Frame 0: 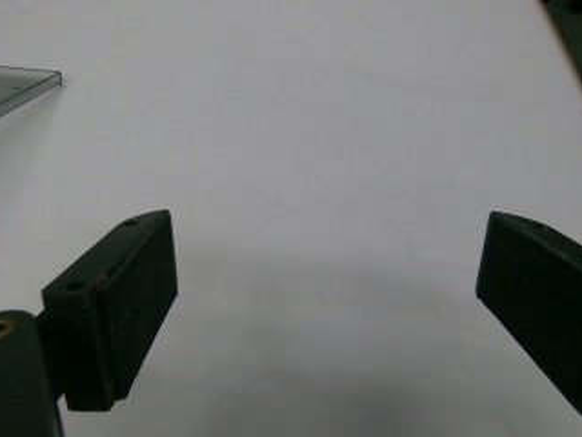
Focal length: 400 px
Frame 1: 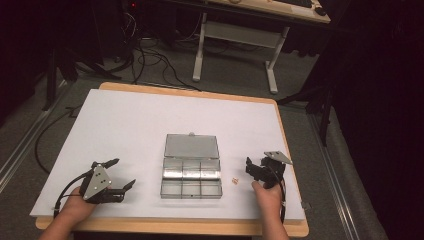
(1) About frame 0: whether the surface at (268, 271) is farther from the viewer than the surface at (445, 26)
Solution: no
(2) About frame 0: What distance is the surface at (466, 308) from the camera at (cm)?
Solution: 13.9 cm
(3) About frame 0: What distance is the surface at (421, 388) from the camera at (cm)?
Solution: 12.3 cm
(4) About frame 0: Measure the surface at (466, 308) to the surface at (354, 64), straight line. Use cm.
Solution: 15.0 cm
